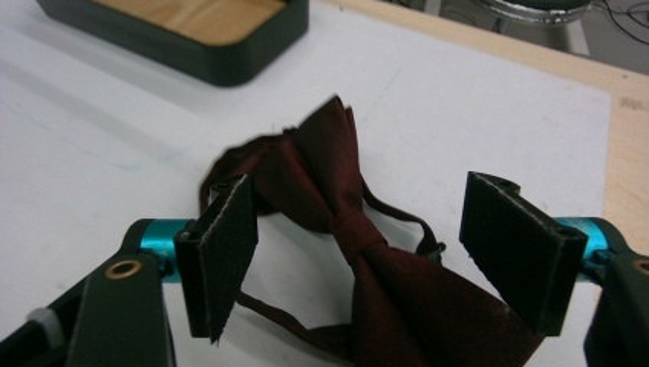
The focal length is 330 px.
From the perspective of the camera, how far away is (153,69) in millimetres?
216

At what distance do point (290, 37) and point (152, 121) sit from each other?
10.4 cm

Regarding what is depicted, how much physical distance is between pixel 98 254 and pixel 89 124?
8.6 cm

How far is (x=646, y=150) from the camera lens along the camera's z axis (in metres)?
0.208

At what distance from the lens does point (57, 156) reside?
0.171 m

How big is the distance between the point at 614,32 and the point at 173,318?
2.088 meters

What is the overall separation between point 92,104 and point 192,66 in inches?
2.44

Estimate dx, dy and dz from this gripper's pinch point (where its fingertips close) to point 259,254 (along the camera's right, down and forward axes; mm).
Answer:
(-36, 24, 29)

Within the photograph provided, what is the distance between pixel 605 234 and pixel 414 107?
0.453ft

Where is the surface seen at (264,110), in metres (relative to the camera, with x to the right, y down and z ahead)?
(-0.035, -0.042, 0.194)

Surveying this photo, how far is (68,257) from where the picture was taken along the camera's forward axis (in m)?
0.139

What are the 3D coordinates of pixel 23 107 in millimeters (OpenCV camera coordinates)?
(-176, -44, 193)

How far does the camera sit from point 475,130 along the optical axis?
188mm

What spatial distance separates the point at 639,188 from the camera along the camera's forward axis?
0.191 metres

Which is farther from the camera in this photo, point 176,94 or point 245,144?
point 176,94

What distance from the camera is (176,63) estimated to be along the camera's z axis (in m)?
0.208

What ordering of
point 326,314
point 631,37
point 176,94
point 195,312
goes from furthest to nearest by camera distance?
1. point 631,37
2. point 176,94
3. point 326,314
4. point 195,312

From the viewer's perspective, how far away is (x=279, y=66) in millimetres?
220

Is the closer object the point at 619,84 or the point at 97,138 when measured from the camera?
the point at 97,138

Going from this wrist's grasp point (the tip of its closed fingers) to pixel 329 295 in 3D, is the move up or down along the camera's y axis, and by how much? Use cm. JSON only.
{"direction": "down", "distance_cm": 3.8}

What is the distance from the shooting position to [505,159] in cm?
17.5

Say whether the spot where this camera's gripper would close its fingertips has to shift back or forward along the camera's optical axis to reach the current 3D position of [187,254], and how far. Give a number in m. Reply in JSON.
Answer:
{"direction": "back", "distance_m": 0.049}

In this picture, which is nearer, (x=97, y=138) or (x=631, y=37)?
(x=97, y=138)

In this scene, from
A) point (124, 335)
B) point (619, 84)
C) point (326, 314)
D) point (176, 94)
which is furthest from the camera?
point (619, 84)

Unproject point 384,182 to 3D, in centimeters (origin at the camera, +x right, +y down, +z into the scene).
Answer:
(3.0, 0.0, 16.5)

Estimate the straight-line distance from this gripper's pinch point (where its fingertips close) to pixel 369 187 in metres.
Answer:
0.053

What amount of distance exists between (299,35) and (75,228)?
178mm
